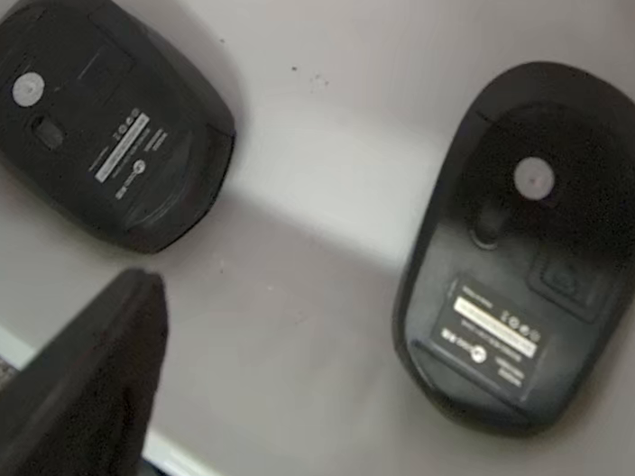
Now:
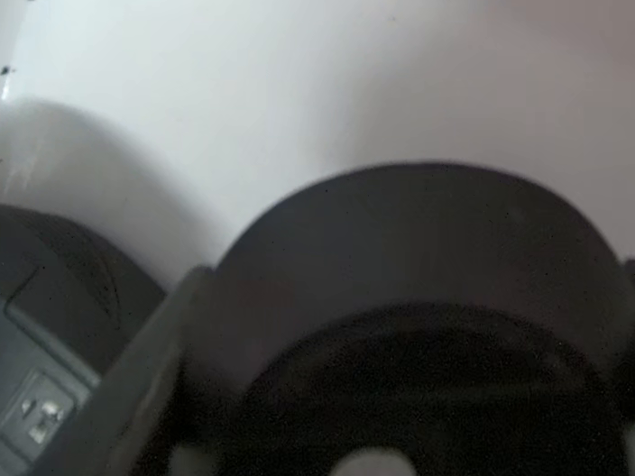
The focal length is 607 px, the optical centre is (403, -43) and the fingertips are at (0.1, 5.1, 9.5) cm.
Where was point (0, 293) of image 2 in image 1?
[86, 12]
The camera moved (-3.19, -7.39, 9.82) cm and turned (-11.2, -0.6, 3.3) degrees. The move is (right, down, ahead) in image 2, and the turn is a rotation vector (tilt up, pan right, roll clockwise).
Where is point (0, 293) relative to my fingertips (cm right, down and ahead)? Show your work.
In image 1: (86, 12)
Lens distortion: small
With the camera's turn undone = (86, 12) rotated by (11.2, 0.6, -3.3) degrees = (95, -89)
Parallax in y = -89 - 293 = -382 px
Pixels from centre = -89 - (-43) = -46 px
Depth = (focal length · move down - pixels from centre · move ahead) / parallax = (607 · (-7.39) - (-46) · 9.82) / (-382) = (-4485.73 - (-451.72)) / (-382) = -4034.01 / (-382) = 10.6 cm
Right of the camera ≈ -7.1 cm
Down from the camera ≈ 5.5 cm
Offset = (right, down, depth) - fingertips = (-7.1, 5.5, 10.6) - (0.1, 5.1, 9.5) = (-7.2, 0.4, 1.1) cm
Between the fingers? no
